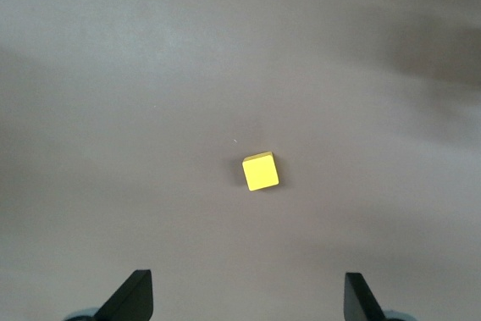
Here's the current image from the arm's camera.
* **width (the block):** 5.3 cm
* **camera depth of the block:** 52.8 cm
